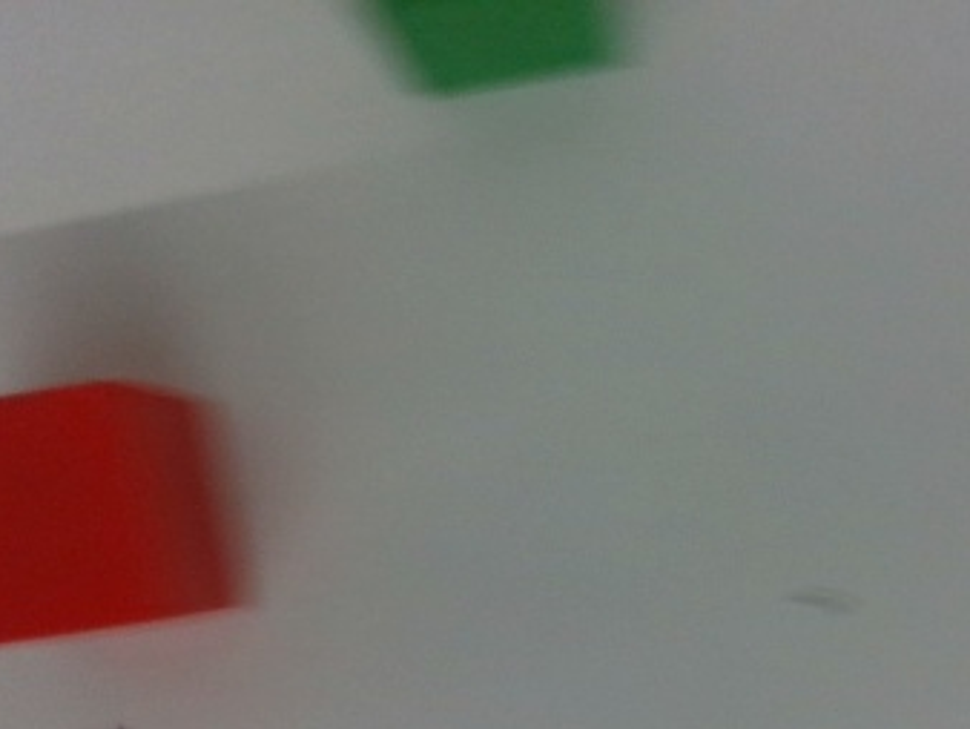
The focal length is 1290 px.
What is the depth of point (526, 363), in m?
0.307
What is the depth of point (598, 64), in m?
0.307
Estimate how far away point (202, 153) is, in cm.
31.4
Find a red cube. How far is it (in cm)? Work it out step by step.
Location: (70, 515)
Endpoints: (53, 389), (88, 633)
Size in the image = √((88 - 53)² + (633 - 389)²) = 246 px
Physical size ≈ 4.9 cm
Distance from the camera = focal length × physical size / size in the image = 1290 × 4.9 / 246 = 25.7 cm
